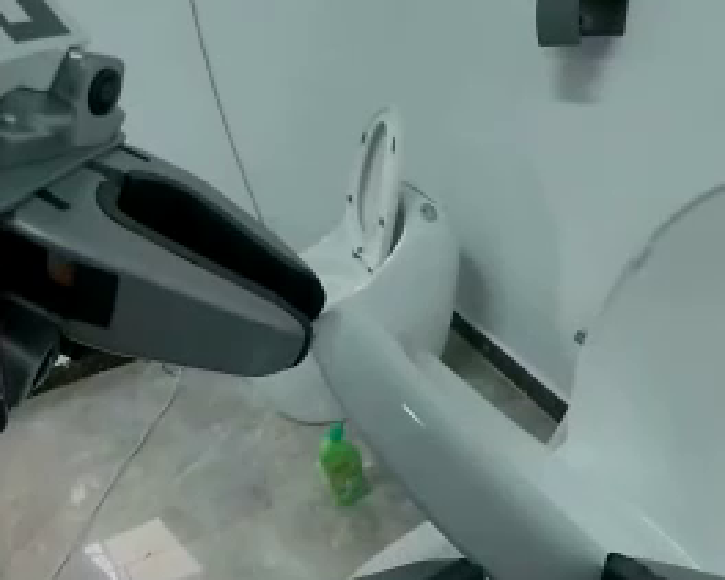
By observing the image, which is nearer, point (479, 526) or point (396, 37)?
point (479, 526)

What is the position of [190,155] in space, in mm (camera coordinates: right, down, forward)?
(-630, -480, 1593)

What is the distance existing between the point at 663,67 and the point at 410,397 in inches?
30.64

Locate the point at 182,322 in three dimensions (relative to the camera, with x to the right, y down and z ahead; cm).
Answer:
(-5.4, 0.9, 13.2)

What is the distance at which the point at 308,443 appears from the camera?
1178mm

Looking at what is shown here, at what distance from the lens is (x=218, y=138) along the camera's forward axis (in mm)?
1596

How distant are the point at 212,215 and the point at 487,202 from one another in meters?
1.127

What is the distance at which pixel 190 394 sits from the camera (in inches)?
59.80

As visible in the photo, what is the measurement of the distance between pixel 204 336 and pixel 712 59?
0.766 m

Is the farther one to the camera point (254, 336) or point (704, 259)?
point (704, 259)

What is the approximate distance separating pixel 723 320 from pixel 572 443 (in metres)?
0.258

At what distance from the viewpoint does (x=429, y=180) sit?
154.5cm

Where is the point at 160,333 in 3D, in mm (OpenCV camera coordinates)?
(-61, 11, 132)

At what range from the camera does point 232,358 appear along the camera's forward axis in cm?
14.2

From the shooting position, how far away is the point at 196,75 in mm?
1499

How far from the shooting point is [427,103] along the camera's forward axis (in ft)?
4.774

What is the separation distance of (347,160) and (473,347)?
0.879 metres

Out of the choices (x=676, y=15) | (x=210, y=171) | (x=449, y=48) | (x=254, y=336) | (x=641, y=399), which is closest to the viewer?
(x=254, y=336)

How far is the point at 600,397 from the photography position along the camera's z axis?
1.396ft

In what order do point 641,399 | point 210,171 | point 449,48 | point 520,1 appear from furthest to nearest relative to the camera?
point 210,171, point 449,48, point 520,1, point 641,399

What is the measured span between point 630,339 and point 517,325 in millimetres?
802

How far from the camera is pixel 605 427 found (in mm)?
416
